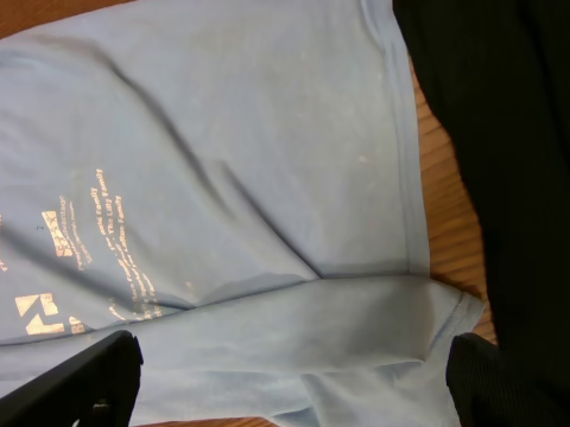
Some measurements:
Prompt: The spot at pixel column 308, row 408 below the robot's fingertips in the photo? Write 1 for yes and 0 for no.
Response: 1

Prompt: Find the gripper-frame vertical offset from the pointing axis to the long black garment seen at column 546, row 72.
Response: up: 5.3 cm

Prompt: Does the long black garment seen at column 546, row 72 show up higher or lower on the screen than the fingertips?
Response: higher

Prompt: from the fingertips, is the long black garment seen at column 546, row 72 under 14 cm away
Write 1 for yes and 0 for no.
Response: 0

